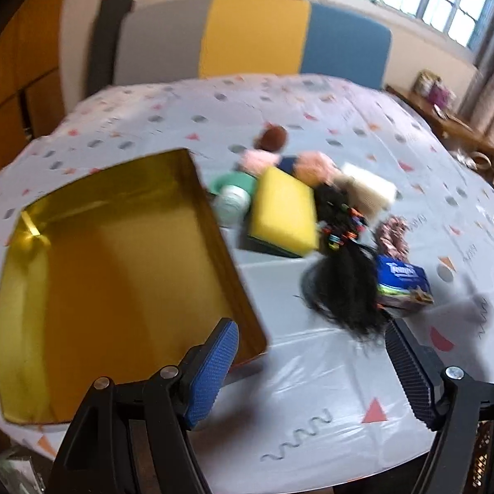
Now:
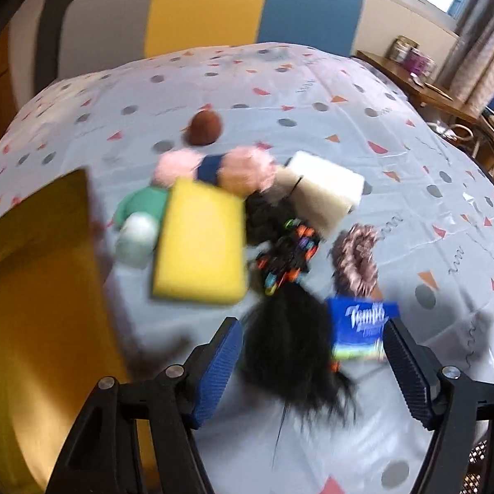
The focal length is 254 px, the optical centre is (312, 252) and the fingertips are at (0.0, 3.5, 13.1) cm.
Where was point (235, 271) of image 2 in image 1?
[310, 231]
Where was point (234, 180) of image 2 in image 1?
[307, 172]
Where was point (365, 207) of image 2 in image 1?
[397, 208]
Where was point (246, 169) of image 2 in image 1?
[316, 165]
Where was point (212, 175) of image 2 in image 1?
[288, 168]
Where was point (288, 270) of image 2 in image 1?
[346, 235]
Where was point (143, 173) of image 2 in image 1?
[223, 165]
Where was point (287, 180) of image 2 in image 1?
[342, 178]
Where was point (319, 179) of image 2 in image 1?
[365, 180]
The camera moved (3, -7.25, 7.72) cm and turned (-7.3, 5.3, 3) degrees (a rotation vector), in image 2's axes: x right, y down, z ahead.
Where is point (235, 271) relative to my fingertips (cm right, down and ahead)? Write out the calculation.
Match in image 1: (310, 231)
Lens distortion: small
Without the rotation = (310, 231) rotated by (7.3, -5.3, -3) degrees = (284, 198)
Shift in y = 198 − 271 = -73 px
Pixels from centre = 198 − 252 = -54 px
Depth = (focal length × move down − pixels from centre × move ahead) / shift = (254 × (-7.25) − (-54) × 7.72) / (-73) = (-1841.5 − (-416.88)) / (-73) = -1424.62 / (-73) = 19.5 cm
Right of the camera ≈ -6.1 cm
Down from the camera ≈ 1.5 cm
From the fingertips = (right, down, depth) − fingertips = (-6.1, 1.5, 19.5) − (0.0, 3.5, 13.1) = (-6.1, -2.0, 6.4) cm
Between the fingers? no
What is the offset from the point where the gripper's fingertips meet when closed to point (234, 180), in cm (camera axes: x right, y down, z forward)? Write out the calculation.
Match in image 1: (307, 172)
Lens distortion: small
Without the rotation = (307, 172) rotated by (7.3, -5.3, -3) degrees = (277, 135)
Shift in y = 135 − 180 = -45 px
Pixels from centre = 135 − 252 = -117 px
Depth = (focal length × move down − pixels from centre × move ahead) / shift = (254 × (-7.25) − (-117) × 7.72) / (-45) = (-1841.5 − (-903.24)) / (-45) = -938.26 / (-45) = 20.9 cm
Right of the camera ≈ -6.8 cm
Down from the camera ≈ -6.3 cm
From the fingertips = (right, down, depth) − fingertips = (-6.8, -6.3, 20.9) − (0.0, 3.5, 13.1) = (-6.8, -9.8, 7.8) cm
Between the fingers? no
